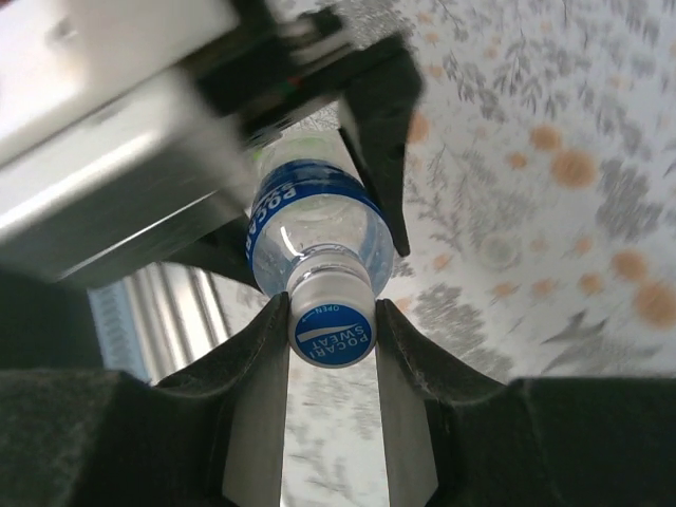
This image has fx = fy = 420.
The actual distance between the point at [638, 268] and the bottle located at [307, 226] is close to 362 mm.
The segment joining the point at [425, 306] and the point at [284, 356] has a length of 292 mm.
Looking at the point at [134, 406] and the bottle located at [307, 226], the camera sits closer to the point at [134, 406].
For the point at [174, 236] versus the point at [638, 268], closer to the camera is the point at [174, 236].
